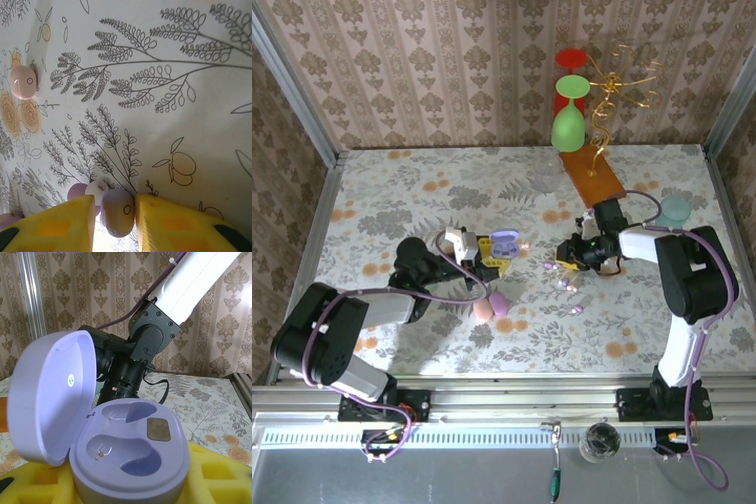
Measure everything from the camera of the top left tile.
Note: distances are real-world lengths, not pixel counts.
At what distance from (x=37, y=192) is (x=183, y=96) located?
16.0 centimetres

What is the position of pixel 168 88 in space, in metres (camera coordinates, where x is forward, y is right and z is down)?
(0.073, 0.015, -0.013)

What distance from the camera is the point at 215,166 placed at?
2.72 inches

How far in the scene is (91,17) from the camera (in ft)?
0.287

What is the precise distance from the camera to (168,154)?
80mm

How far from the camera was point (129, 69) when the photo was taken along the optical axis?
0.267 feet

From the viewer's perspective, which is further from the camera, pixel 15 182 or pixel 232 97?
pixel 15 182

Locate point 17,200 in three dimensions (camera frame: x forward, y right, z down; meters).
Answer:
(0.222, -0.122, 0.084)

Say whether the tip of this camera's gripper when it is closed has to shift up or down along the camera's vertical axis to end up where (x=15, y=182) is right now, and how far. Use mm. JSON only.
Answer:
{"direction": "down", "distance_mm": 25}

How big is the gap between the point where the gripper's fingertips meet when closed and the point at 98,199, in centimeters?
1.4

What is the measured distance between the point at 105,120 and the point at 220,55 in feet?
0.183

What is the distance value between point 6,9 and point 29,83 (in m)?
0.060

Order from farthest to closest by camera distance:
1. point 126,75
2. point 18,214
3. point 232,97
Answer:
point 18,214 > point 126,75 > point 232,97

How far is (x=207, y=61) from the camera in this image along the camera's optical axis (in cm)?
6.3

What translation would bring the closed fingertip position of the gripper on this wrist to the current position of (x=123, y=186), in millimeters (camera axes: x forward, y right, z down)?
(7, 4, -6)

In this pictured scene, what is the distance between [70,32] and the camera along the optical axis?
9.8cm

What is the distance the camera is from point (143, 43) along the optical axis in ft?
0.246

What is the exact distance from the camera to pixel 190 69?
0.218ft

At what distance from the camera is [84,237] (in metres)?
0.063

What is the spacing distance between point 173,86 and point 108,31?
0.036 metres

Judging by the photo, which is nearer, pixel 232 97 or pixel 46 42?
pixel 232 97

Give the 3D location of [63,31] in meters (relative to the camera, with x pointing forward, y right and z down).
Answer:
(0.101, -0.032, -0.048)

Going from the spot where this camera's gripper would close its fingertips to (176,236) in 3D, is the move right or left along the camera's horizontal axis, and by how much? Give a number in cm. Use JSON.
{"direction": "right", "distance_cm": 2.0}

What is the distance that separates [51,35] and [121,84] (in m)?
0.056

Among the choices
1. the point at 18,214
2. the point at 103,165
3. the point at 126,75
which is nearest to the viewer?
the point at 126,75
